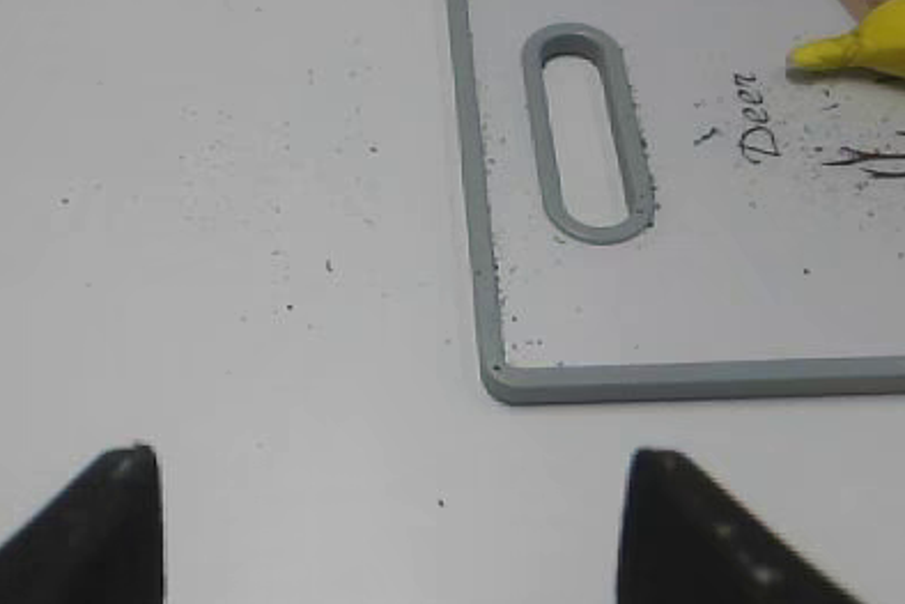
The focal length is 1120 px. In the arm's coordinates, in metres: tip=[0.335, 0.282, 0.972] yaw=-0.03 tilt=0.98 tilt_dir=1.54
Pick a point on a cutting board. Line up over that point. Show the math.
Cutting board: pixel (710, 386)
Going straight down, the gripper lands: below the image
Offset right in the image ≈ 0.108 m
Offset up in the image ≈ 0.130 m
Image right, in the arm's axes = (cos(yaw), sin(yaw)) = (cos(-0.03), sin(-0.03)) = (1.000, -0.030)
Image up, in the arm's axes = (-sin(yaw), cos(yaw)) = (0.030, 1.000)
Move = offset right × image right + offset up × image up = 0.108 × (1.000, -0.030) + 0.130 × (0.030, 1.000) = (0.112, 0.127) m
Target = tip + move = (0.335, 0.282) + (0.112, 0.127) = (0.447, 0.409) m
Distance to move = √(0.112² + 0.127²) = 0.169 m
Lined up already (within 0.02 m)? 0.169 ≥ 0.02, so no
